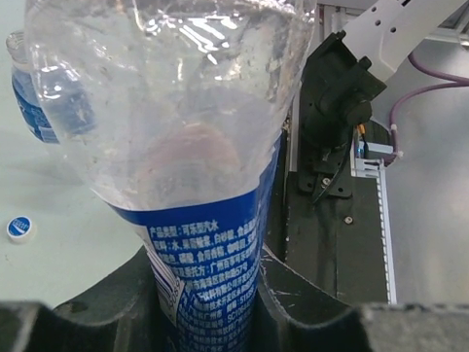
(1) For someone standing across from the camera and looking straight back at it, is the white cap near (x=19, y=230) to the right or left of the bottle near (x=184, y=47)?
Solution: right
(2) A person stands across from the camera looking straight at it. To that person, is the white cap near (x=19, y=230) on the left or right side of the bottle near (x=184, y=47)?
Solution: right
(3) Suppose one were moved onto the camera's line of sight to the other, both keeping their distances. Which of the bottle near (x=184, y=47) or the white cap near (x=19, y=230) would be blocked?
Solution: the white cap
(4) Would a depth camera at this viewpoint give the white cap near (x=19, y=230) a greater depth reading than the bottle near (x=184, y=47)?
Solution: yes
